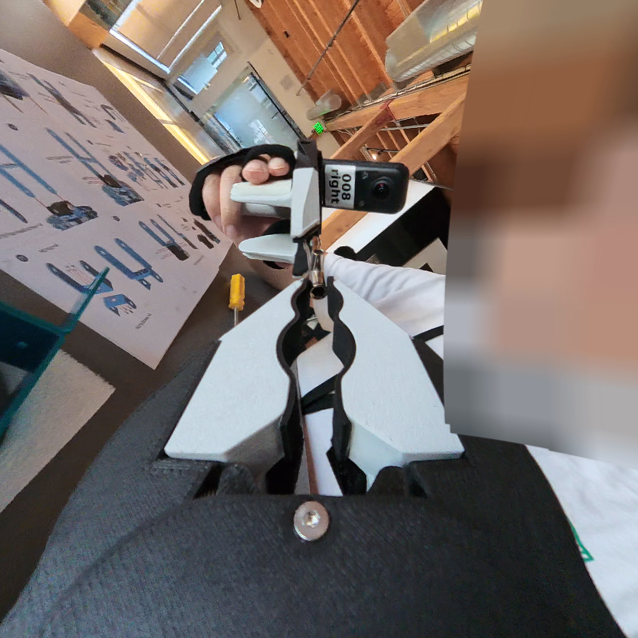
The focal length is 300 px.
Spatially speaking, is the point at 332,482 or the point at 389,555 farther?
the point at 332,482

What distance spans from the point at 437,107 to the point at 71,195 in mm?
3835

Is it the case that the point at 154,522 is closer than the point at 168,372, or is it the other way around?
the point at 154,522

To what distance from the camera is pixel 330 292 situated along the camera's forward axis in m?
0.130

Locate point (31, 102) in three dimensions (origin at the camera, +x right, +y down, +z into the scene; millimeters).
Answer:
(-246, -186, 255)

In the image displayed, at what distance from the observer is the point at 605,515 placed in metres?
0.200

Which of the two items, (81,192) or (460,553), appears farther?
(81,192)

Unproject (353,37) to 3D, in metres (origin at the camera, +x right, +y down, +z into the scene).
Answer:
(0.534, -4.338, 4.512)

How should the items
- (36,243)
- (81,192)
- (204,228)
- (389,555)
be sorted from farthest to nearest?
(204,228), (81,192), (36,243), (389,555)

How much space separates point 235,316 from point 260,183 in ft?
0.524

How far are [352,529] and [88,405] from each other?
0.499ft

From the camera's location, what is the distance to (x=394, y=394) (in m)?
0.077

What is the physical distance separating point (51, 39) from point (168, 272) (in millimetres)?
473

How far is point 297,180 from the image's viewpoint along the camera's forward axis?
18.8 centimetres

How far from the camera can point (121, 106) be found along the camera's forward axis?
49.5cm

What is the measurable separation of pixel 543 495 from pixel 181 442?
73 millimetres

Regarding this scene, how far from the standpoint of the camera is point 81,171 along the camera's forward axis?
10.05 inches

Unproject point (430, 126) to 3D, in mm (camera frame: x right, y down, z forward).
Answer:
(920, -1591, 2441)

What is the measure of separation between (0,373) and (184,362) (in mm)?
103

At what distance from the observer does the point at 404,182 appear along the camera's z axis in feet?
0.887

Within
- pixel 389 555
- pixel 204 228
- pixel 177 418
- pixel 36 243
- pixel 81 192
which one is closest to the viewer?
pixel 389 555

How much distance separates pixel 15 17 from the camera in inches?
14.98

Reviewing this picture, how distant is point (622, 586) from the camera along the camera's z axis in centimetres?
17.4
